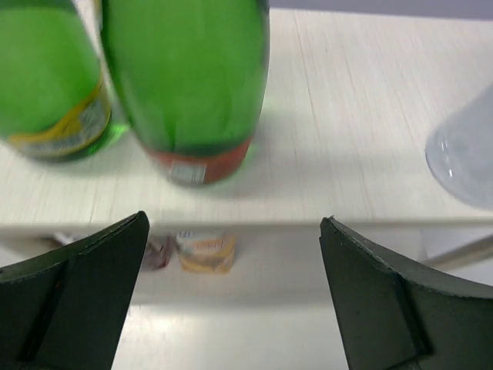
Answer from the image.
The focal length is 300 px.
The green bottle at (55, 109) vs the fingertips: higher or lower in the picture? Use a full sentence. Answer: In the picture, the green bottle at (55, 109) appears higher than the fingertips.
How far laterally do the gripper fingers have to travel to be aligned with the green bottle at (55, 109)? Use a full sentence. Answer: The side-to-side move that centers the gripper on the green bottle at (55, 109) is 0.082 m to the left.
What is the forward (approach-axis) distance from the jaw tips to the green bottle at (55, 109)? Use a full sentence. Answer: Along the tool axis, the green bottle at (55, 109) sits beyond the tool tip by 0.032 m.
